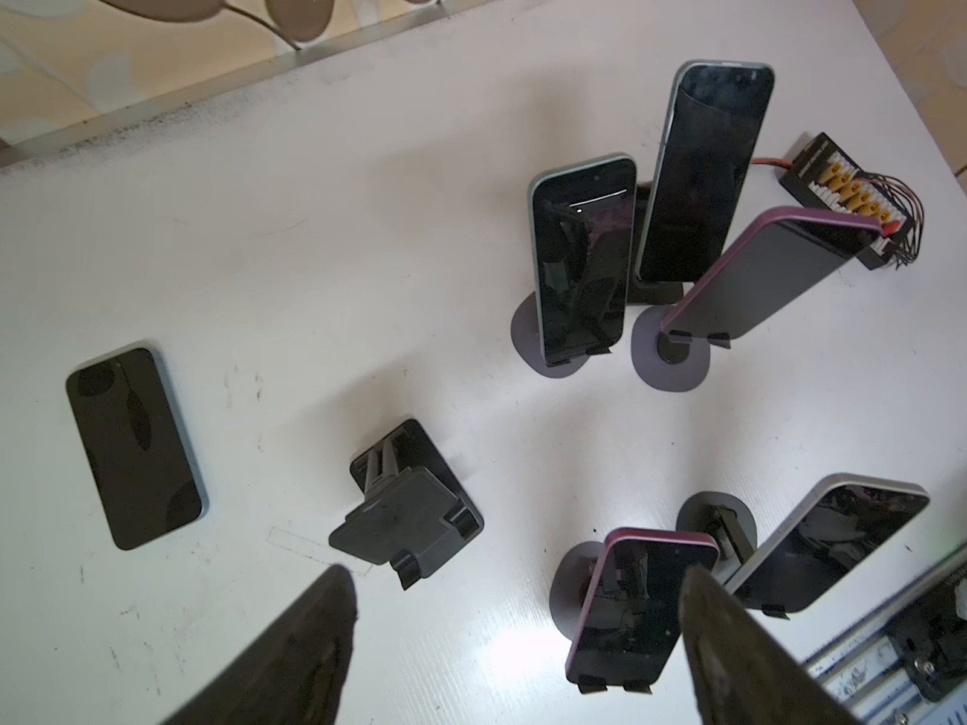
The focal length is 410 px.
Query: What is the longest dimension of the taller dark phone near 135,451?
Result: about 14.6 cm
Query: From the camera's point of view, is the taller dark phone near 135,451 or the purple-edged phone near 796,243 farther away?
Result: the taller dark phone
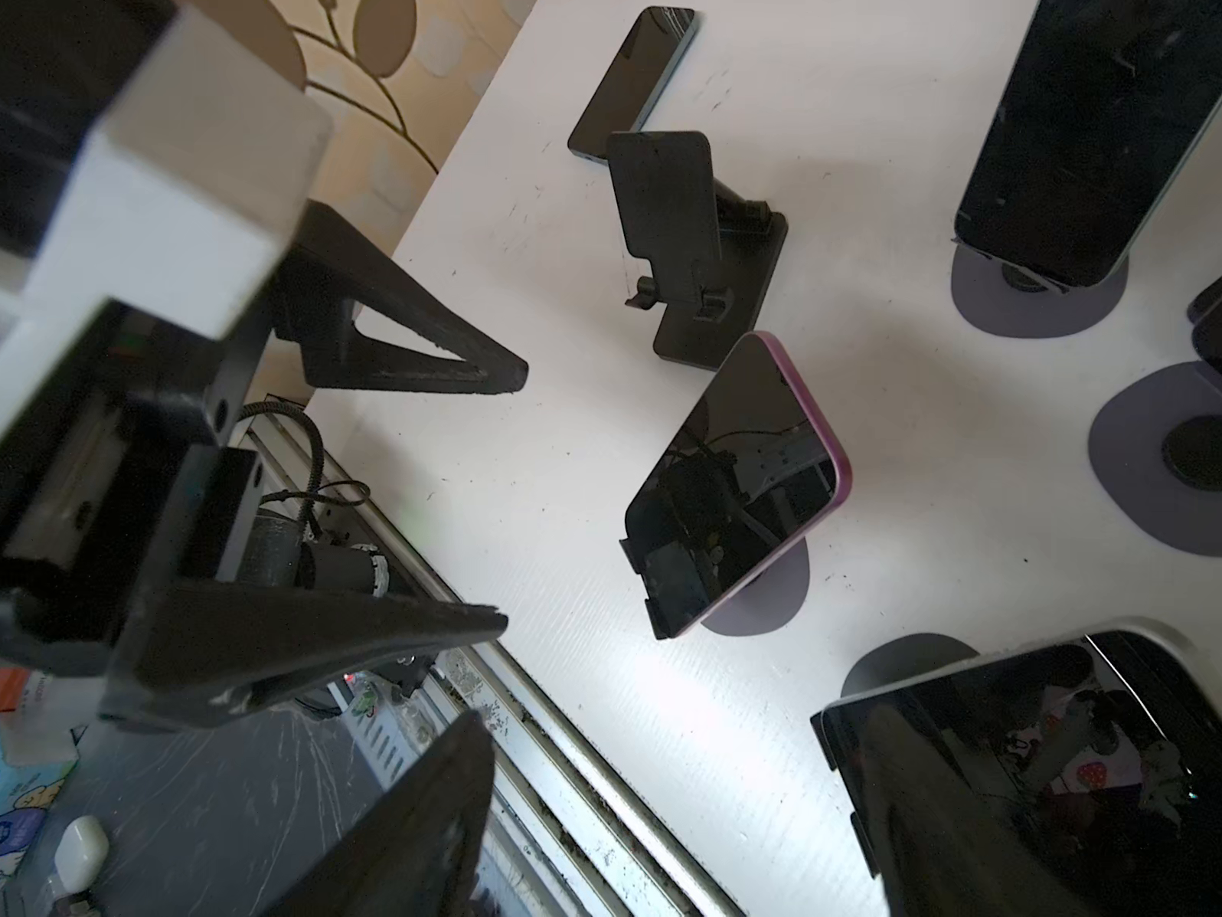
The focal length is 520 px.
Query: From the camera's point of view, is the black phone stand near 707,238 or the purple phone farther away?
Result: the black phone stand
